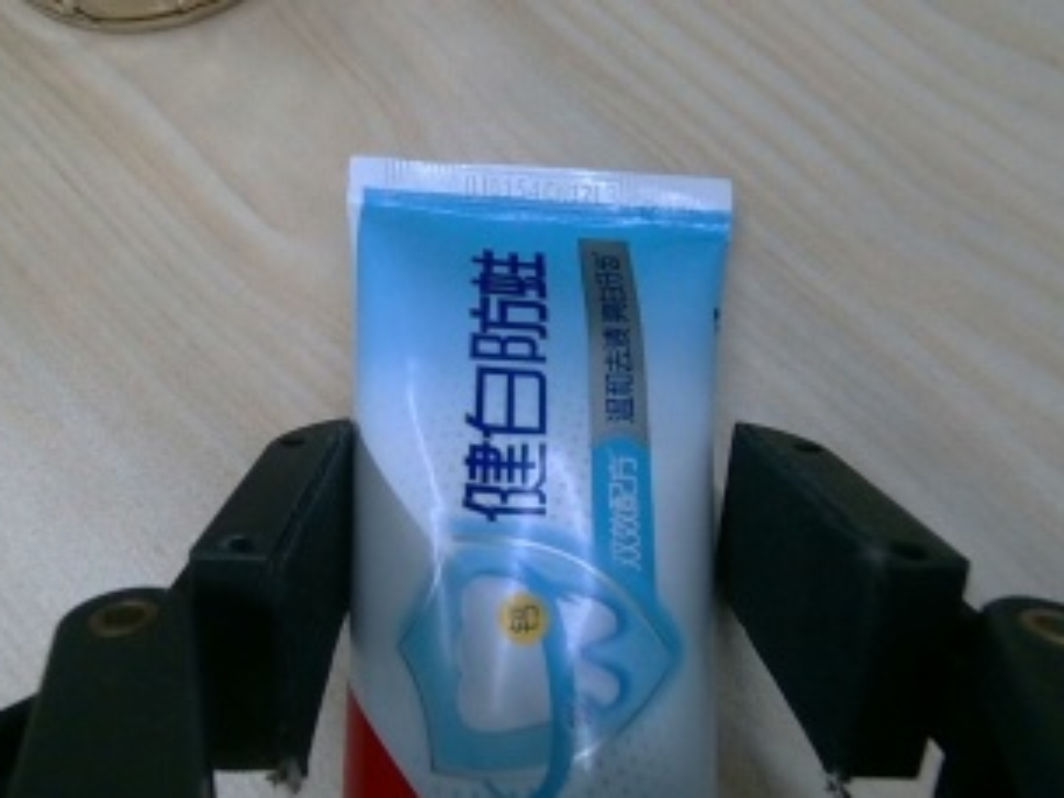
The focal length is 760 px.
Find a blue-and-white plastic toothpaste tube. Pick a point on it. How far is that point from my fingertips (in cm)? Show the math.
Where the fingertips would meet: at (524, 464), depth ≈ 11.2 cm
Blue-and-white plastic toothpaste tube: at (540, 271), depth ≈ 10.6 cm
Ahead = object depth - fingertip depth = 10.6 - 11.2 = -0.6 cm
Right of the fingertips ≈ 0.2 cm
Down from the fingertips ≈ -2.7 cm
Distance = √(ahead² + right² + down²) = √((-0.6)² + 0.2² + (-2.7)²) = 2.8 cm
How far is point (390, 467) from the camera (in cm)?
8.8
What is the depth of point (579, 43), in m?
0.13
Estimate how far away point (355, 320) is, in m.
0.11
